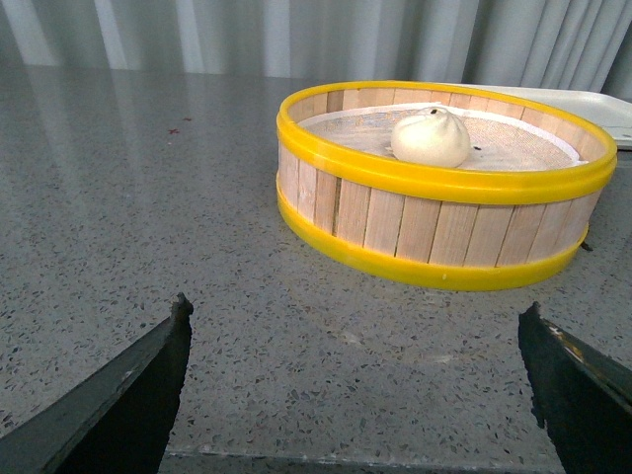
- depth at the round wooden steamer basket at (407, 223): 20.1 cm
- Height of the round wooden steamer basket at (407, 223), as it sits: 6.5 cm
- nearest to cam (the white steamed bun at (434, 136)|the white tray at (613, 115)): the white steamed bun
